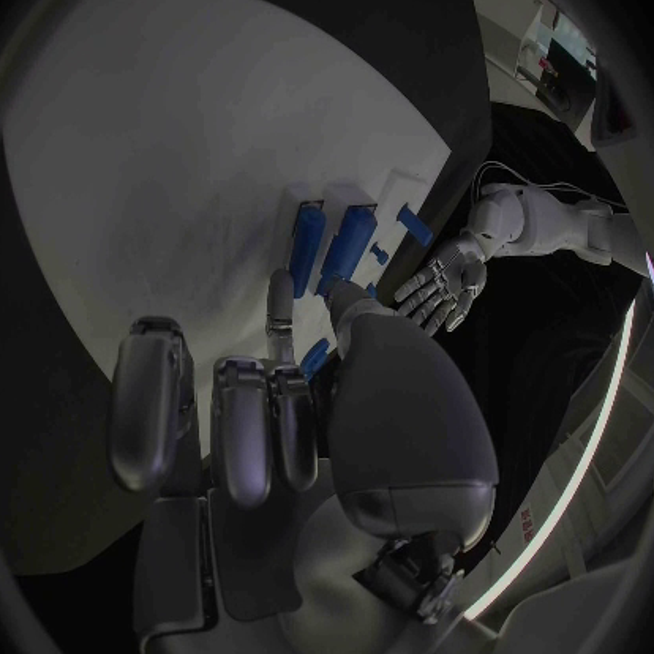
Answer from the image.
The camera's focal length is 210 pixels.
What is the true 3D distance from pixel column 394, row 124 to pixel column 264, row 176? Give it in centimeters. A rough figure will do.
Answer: Roughly 11 cm.
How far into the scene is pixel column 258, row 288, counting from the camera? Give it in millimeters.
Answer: Roughly 145 mm.
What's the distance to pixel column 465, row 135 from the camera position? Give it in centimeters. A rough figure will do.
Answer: Roughly 25 cm.
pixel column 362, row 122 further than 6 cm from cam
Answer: Yep.
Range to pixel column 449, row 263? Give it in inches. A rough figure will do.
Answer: Roughly 14 in.
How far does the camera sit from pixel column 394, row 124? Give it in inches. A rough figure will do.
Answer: Roughly 5 in.
